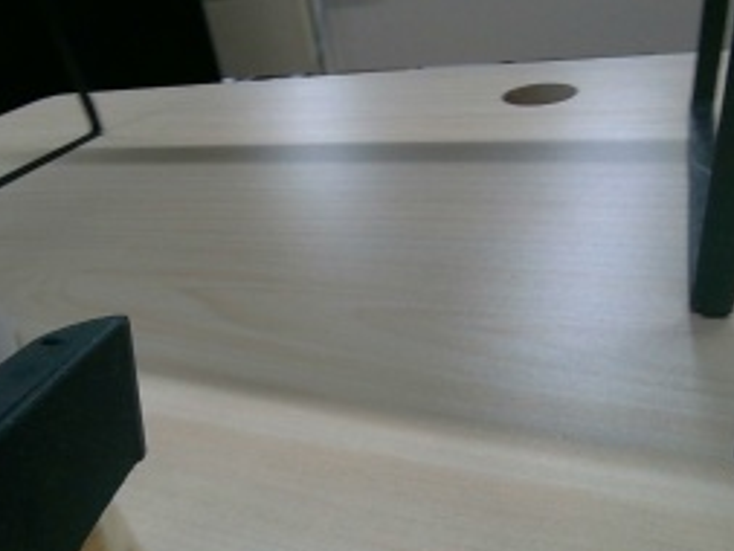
Camera-to-surface at (291, 7) range (feet)? Return JSON.
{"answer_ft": 5.6}

What is the direct line distance between the surface at (636, 33) and the surface at (500, 33) (feet)? Return JSON.
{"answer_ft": 1.1}

Is the surface at (665, 4) located more distant from the camera compared to the surface at (500, 33)? Return JSON.
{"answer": false}

Under 3 feet from the camera, the surface at (178, 65)? Return JSON.
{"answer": false}

how far away is the surface at (181, 68) from the camera in this shot
Give it in feet. Return JSON.
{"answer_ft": 4.8}

Find the distance between the surface at (636, 33) and the camera. Give it in feet. Return JSON.
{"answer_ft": 4.9}

